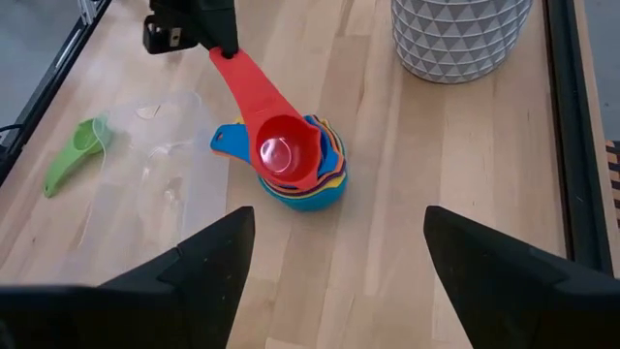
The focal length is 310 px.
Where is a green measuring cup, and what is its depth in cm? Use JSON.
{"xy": [87, 143], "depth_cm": 43.6}
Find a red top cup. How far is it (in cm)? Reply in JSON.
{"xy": [285, 139], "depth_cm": 29.1}
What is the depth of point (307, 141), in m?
0.288
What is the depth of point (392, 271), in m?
0.283
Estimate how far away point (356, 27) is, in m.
0.418
